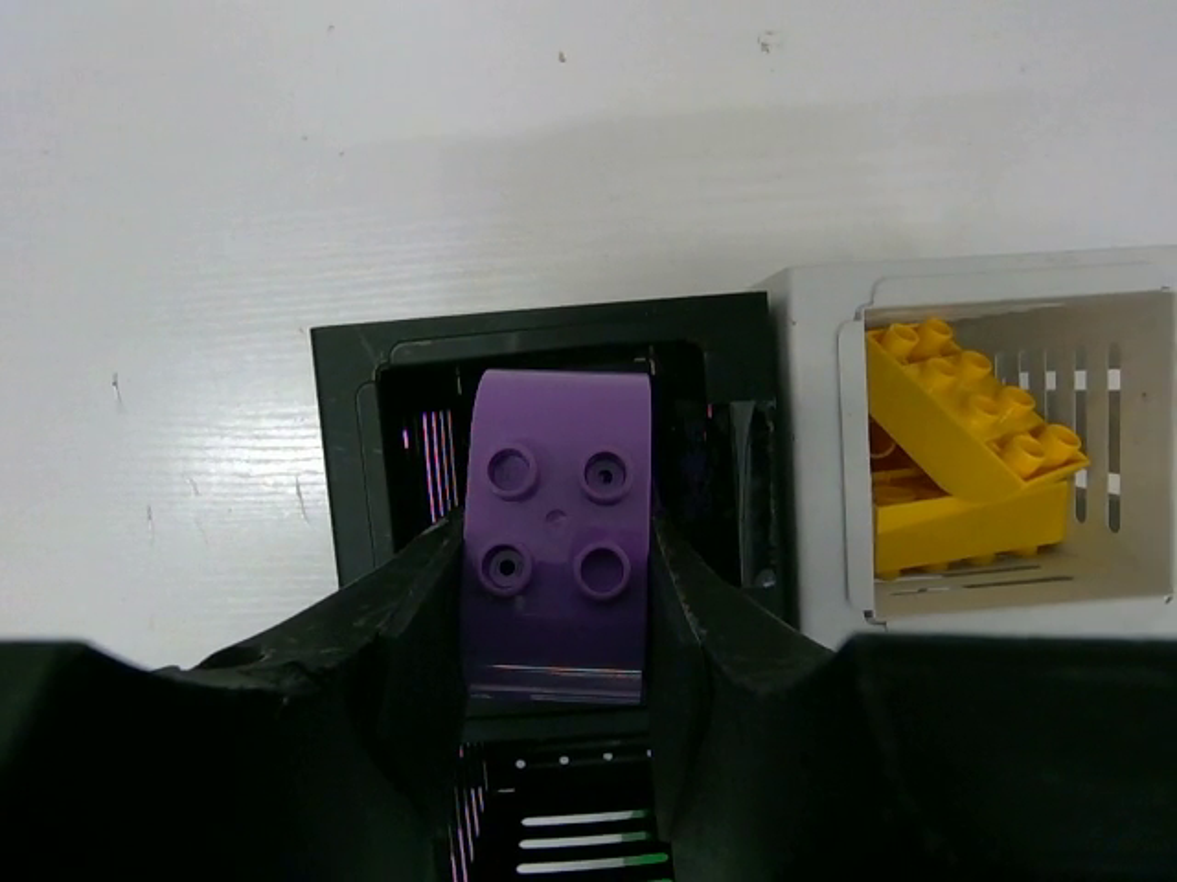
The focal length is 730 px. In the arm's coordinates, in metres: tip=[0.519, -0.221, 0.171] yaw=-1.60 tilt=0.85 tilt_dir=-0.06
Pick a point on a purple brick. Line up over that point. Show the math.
Purple brick: pixel (558, 552)
Where the gripper would land: (559, 528)
Offset right in the picture ≈ 0.000 m
Offset up in the picture ≈ 0.000 m
Picture right, in the arm's axes = (cos(yaw), sin(yaw)) = (cos(-1.60), sin(-1.60)) = (-0.029, -1.000)
Picture up, in the arm's axes = (-sin(yaw), cos(yaw)) = (1.000, -0.029)
Move = offset right × picture right + offset up × picture up = 0.000 × (-0.029, -1.000) + 0.000 × (1.000, -0.029) = (0.000, 0.000) m
Target = tip + move = (0.519, -0.221) + (0.000, 0.000) = (0.519, -0.221) m
Distance to move = √(0.000² + 0.000²) = 0.000 m
Lined up to begin with (within 0.02 m)? 0.000 < 0.02, so yes
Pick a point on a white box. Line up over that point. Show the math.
White box: pixel (819, 460)
Where the gripper would land: (559, 528)
Offset right in the picture ≈ 0.062 m
Offset up in the picture ≈ 0.014 m
Picture right, in the arm's axes = (cos(yaw), sin(yaw)) = (cos(-1.60), sin(-1.60)) = (-0.029, -1.000)
Picture up, in the arm's axes = (-sin(yaw), cos(yaw)) = (1.000, -0.029)
Move = offset right × picture right + offset up × picture up = 0.062 × (-0.029, -1.000) + 0.014 × (1.000, -0.029) = (0.012, -0.062) m
Target = tip + move = (0.519, -0.221) + (0.012, -0.062) = (0.531, -0.283) m
Distance to move = √(0.012² + (-0.062)²) = 0.063 m
Lined up to begin with (within 0.02 m)? 0.063 ≥ 0.02, so no
